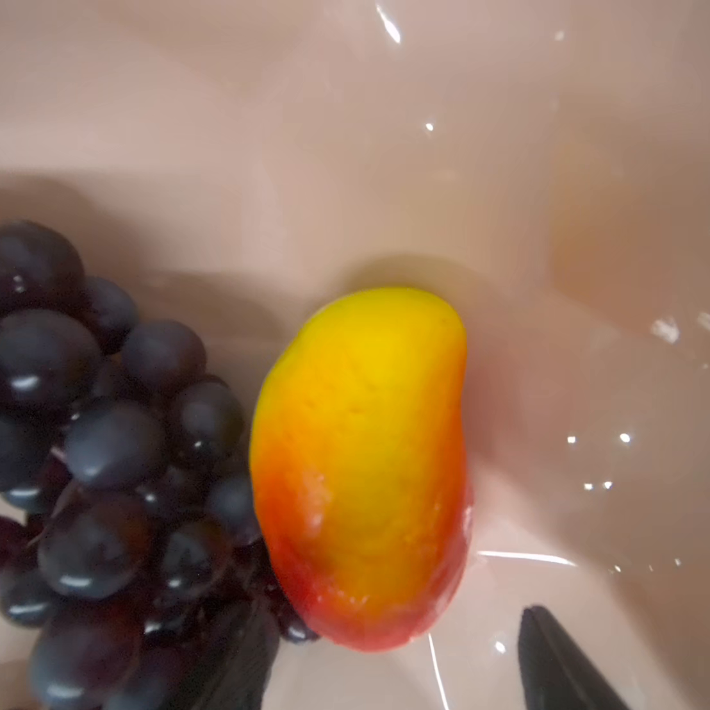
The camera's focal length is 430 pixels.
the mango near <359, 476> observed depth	8.2 centimeters
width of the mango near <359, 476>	4.4 centimeters
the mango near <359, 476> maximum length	7.2 centimeters
